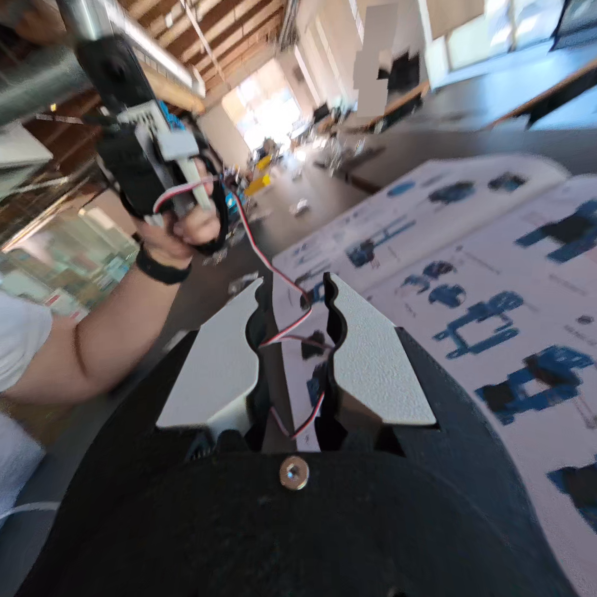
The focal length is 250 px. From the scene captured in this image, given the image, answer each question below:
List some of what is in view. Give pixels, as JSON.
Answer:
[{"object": "servo wire", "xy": [278, 339]}]

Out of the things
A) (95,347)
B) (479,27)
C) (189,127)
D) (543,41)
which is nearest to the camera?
(95,347)

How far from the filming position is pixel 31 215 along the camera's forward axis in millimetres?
4296

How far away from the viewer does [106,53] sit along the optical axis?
8.31 inches

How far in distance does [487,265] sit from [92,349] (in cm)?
45.7

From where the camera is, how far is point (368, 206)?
0.376 metres

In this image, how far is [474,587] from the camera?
0.123 ft

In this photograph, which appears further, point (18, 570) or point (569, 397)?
point (18, 570)

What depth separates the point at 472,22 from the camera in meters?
3.378

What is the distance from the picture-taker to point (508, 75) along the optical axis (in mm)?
1624

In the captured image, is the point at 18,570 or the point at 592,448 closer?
the point at 592,448

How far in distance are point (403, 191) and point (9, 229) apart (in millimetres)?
6115

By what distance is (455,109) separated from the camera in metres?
1.678

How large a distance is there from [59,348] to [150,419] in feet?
1.231

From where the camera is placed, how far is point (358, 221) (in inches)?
13.96

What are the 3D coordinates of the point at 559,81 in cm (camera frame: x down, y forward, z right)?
(-104.2, 120.4, 125.3)

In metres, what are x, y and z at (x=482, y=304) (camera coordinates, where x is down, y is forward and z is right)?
(0.004, 0.168, 0.123)

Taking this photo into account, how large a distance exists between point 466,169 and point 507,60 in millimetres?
4532
